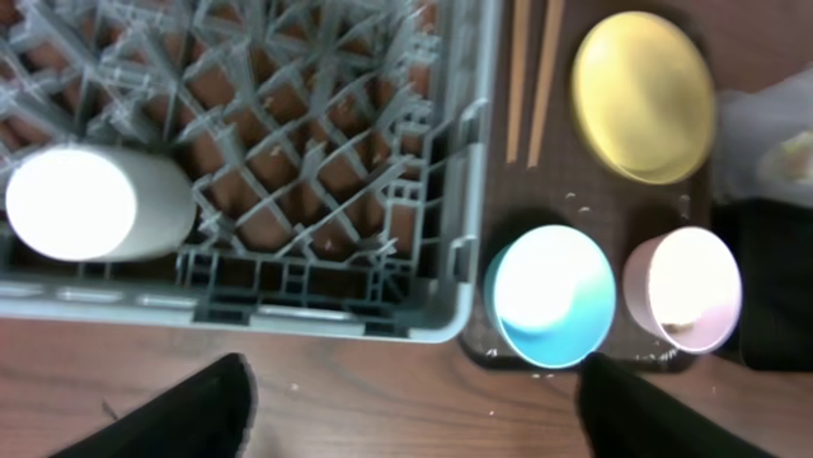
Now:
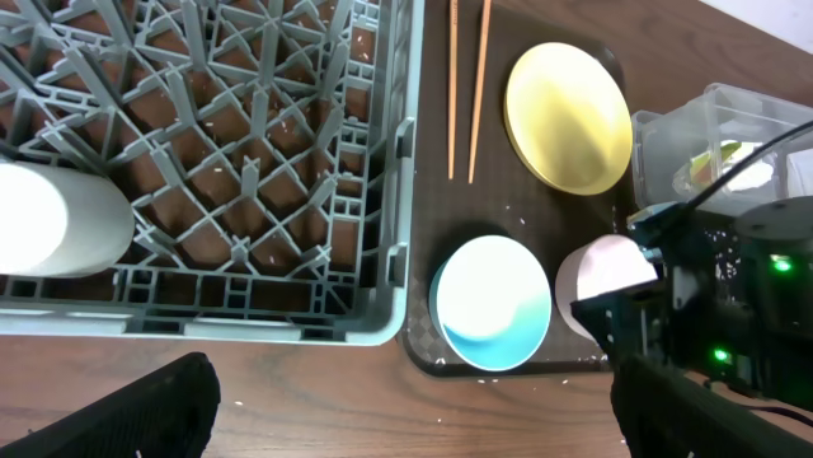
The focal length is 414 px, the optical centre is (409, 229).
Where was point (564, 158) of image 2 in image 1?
[636, 142]
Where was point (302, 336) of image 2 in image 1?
[365, 331]
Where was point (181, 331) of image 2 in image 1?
[245, 322]
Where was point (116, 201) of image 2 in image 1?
[178, 183]
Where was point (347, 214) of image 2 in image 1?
[406, 199]
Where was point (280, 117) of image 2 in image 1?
[339, 95]
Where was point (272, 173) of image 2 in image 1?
[331, 155]
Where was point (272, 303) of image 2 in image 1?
[328, 289]
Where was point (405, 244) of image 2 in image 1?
[473, 238]
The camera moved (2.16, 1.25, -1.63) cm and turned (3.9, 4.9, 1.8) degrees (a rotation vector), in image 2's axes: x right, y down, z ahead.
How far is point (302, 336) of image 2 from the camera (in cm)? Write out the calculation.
In image 1: (365, 331)
Lens distortion: small
Without the rotation = (365, 331) rotated by (-3.9, -4.9, -1.8) degrees = (331, 365)
Disparity in x = 331 - 302 = 29 px
Pixels from centre = 331 - 409 = -78 px
Depth = (focal length * move right - pixels from centre * move ahead) / disparity = (414 * 2.16 - (-78) * (-1.63)) / 29 = (894.24 - 127.14) / 29 = 767.1 / 29 = 26.5 cm
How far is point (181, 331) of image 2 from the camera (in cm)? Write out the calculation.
In image 1: (245, 322)
Lens distortion: small
Without the rotation = (245, 322) rotated by (-3.9, -4.9, -1.8) degrees = (203, 362)
Disparity in y = 362 - 331 = 31 px
Pixels from centre = 362 - 229 = 133 px
Depth = (focal length * move down - pixels from centre * move ahead) / disparity = (414 * 1.25 - 133 * (-1.63)) / 31 = (517.5 - (-216.79)) / 31 = 734.29 / 31 = 23.7 cm
